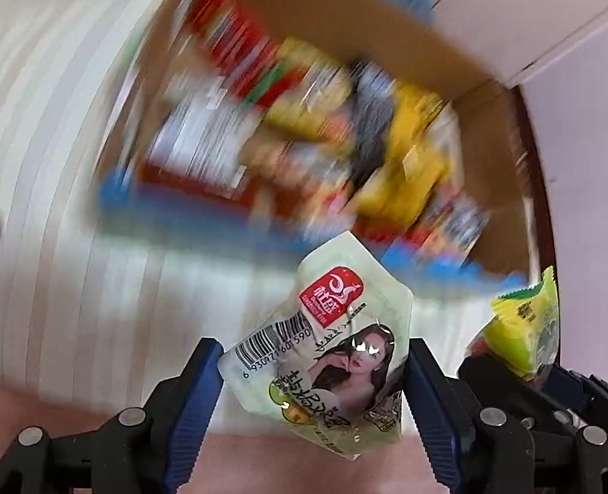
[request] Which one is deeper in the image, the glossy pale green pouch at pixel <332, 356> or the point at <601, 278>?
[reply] The point at <601, 278> lies farther out.
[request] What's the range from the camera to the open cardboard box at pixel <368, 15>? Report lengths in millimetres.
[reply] About 300 mm from the camera.
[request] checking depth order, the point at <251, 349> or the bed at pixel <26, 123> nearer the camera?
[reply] The point at <251, 349>, it seems.
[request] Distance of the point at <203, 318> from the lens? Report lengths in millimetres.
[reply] Depth: 269 mm.
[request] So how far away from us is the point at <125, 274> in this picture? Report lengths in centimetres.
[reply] Maybe 25 cm.
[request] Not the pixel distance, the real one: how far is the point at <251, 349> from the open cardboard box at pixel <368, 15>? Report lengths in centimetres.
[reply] Just about 33 cm.
